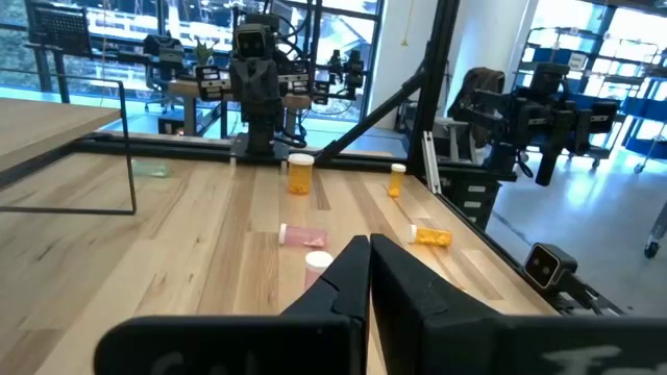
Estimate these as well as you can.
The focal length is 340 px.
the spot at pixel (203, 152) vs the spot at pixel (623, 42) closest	the spot at pixel (203, 152)
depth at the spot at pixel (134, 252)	0.39 meters
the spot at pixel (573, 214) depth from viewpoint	3.13 meters
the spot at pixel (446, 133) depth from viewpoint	2.41 meters
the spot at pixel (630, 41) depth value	4.09 meters
